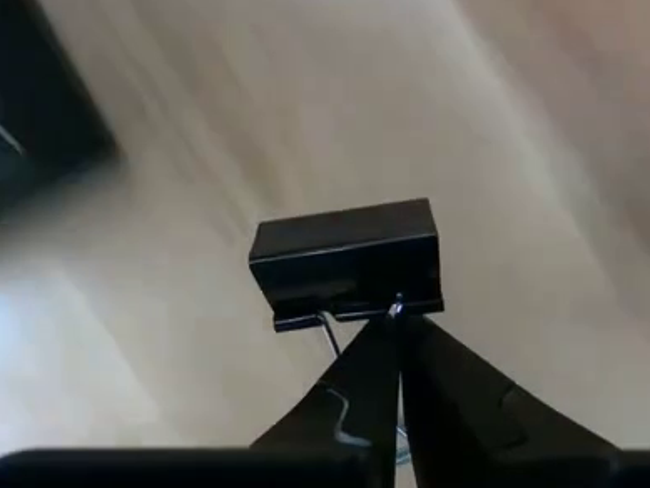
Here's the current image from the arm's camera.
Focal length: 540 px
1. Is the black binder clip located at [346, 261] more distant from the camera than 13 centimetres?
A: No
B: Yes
A: No
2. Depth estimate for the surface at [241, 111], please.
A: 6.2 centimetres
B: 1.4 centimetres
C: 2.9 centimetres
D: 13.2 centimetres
D: 13.2 centimetres
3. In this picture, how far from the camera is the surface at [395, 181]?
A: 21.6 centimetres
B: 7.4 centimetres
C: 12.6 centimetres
C: 12.6 centimetres
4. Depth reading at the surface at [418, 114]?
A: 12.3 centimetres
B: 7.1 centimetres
A: 12.3 centimetres
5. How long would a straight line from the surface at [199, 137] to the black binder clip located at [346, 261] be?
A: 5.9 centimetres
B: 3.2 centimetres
A: 5.9 centimetres
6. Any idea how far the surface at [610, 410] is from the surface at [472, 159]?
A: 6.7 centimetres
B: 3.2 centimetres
A: 6.7 centimetres
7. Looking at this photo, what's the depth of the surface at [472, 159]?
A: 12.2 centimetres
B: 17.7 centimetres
A: 12.2 centimetres
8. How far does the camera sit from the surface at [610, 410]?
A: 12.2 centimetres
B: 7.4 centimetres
A: 12.2 centimetres
